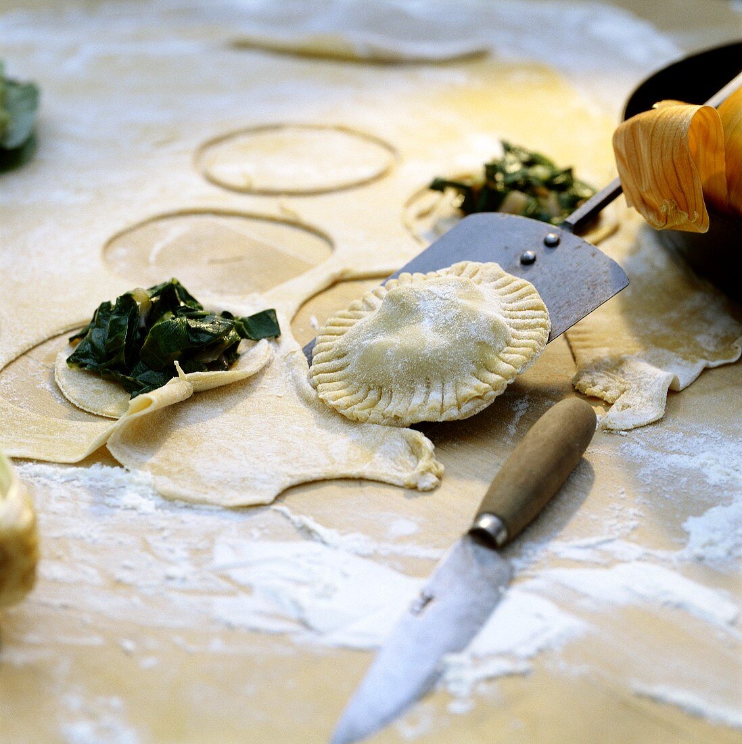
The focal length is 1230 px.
the pasty seen at x=430, y=346 overall length - 100 millimeters
depth reading for the pasty seen at x=430, y=346 - 494 millimeters
